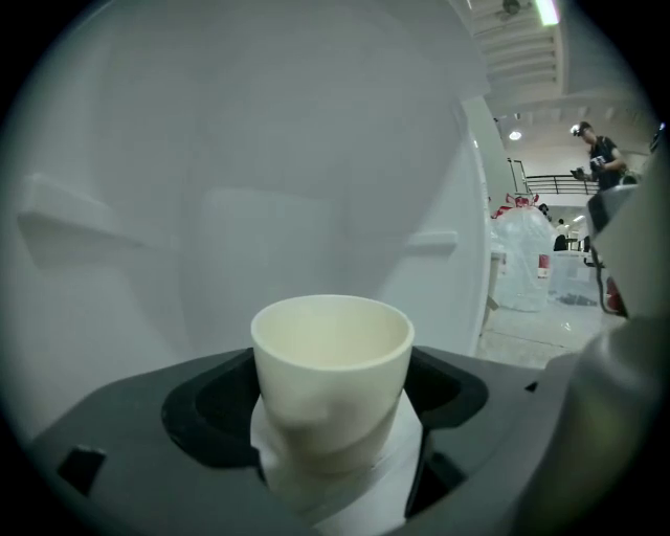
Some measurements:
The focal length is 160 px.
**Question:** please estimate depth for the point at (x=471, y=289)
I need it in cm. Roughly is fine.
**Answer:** 11

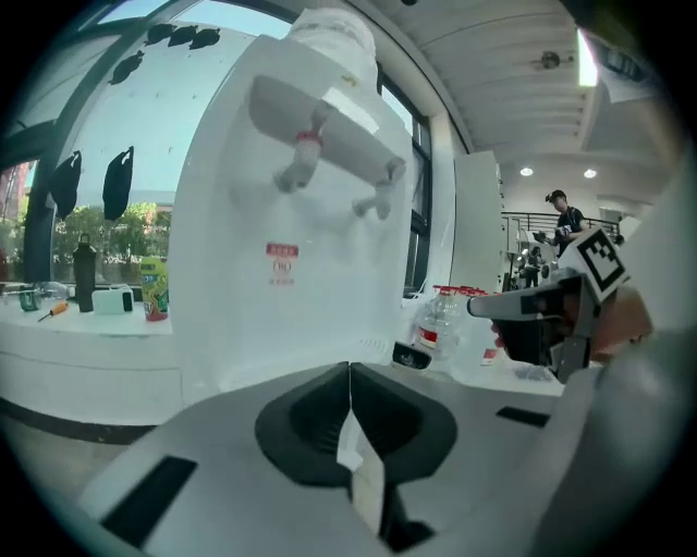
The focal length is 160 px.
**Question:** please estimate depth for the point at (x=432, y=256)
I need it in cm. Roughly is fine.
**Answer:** 156

